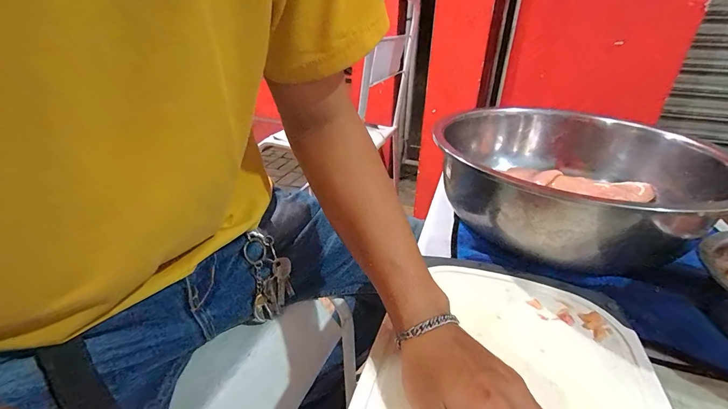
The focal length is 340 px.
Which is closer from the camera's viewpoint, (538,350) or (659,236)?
(538,350)

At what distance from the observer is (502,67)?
0.92 metres

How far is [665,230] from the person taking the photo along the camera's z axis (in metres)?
0.36

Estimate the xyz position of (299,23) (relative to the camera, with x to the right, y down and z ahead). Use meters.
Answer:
(-0.046, -0.129, 0.241)

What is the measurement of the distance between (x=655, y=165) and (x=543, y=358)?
0.39 m

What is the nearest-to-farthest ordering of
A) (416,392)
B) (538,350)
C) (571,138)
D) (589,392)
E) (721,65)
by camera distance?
1. (416,392)
2. (589,392)
3. (538,350)
4. (571,138)
5. (721,65)

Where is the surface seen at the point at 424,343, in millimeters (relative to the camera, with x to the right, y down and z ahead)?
(46, 106, 259)

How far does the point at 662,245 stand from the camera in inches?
14.28

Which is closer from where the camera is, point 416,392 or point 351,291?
point 416,392

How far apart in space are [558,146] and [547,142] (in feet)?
0.06

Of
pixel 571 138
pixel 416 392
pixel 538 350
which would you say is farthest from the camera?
pixel 571 138

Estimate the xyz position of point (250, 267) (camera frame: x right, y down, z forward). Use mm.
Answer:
(-129, 71, 383)

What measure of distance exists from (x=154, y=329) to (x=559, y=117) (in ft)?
2.18

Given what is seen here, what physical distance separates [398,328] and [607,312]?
233 mm

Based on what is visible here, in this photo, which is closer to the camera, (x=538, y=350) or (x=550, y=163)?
(x=538, y=350)

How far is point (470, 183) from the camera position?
0.43m

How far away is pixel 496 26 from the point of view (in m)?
0.89

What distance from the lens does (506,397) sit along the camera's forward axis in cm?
21.6

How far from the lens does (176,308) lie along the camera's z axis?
31.2 centimetres

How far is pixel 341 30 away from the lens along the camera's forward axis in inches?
10.01

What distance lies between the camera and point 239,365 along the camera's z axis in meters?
0.37

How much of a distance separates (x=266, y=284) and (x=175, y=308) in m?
0.10

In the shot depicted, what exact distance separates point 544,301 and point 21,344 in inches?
17.64
